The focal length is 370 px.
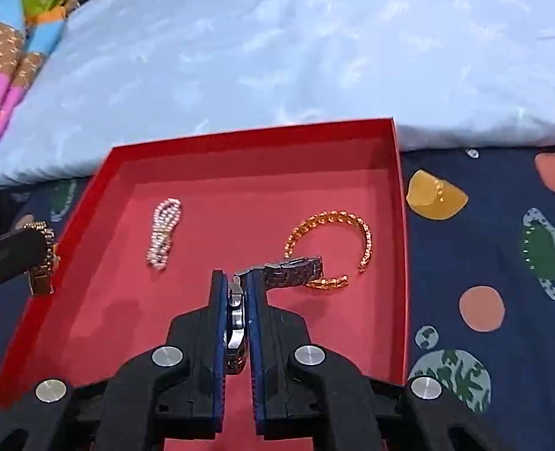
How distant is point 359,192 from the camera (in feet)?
0.887

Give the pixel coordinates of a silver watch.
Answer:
(235, 316)

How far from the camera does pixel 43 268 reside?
0.516 ft

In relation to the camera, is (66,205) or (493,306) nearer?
(493,306)

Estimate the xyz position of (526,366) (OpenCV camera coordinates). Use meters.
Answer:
(0.144, 0.083, 0.169)

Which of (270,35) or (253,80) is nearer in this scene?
(253,80)

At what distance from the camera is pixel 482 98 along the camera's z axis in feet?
0.837

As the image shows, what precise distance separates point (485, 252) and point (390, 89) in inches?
5.96

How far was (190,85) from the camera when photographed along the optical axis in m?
0.357

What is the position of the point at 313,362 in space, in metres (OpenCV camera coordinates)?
(0.008, 0.031, 0.079)

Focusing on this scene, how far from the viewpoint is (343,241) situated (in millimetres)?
249

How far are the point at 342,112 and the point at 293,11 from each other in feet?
0.721

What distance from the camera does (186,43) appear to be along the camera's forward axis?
422 mm

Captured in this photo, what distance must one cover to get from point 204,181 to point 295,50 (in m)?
0.166

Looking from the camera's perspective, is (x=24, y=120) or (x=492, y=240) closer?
(x=492, y=240)

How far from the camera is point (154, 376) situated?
7.2cm

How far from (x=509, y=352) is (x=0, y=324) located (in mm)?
402

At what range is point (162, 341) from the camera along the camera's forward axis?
0.235 m
